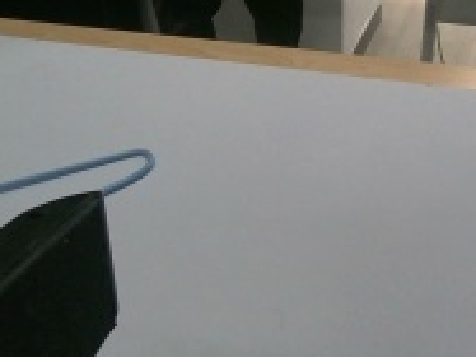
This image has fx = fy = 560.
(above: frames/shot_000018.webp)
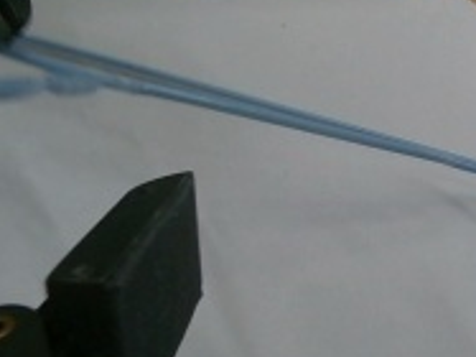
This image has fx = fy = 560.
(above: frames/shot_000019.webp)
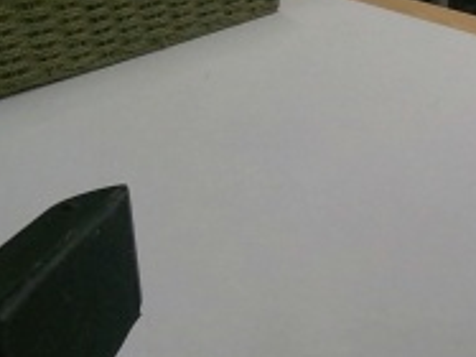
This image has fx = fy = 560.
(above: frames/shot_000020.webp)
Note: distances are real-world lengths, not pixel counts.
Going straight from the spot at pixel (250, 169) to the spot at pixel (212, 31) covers 23.5 cm.
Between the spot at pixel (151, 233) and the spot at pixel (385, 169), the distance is 13.8 cm.
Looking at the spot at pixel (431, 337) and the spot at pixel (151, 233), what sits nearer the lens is the spot at pixel (431, 337).
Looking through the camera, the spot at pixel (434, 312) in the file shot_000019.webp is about 19.6 cm away.
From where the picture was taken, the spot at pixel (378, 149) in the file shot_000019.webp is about 26.9 cm away.
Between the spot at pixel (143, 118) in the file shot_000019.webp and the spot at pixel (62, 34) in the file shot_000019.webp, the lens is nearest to the spot at pixel (143, 118) in the file shot_000019.webp.
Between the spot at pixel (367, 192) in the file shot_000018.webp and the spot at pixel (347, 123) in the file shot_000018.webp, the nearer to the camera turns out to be the spot at pixel (367, 192) in the file shot_000018.webp.
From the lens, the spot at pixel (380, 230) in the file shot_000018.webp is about 30.3 cm away.
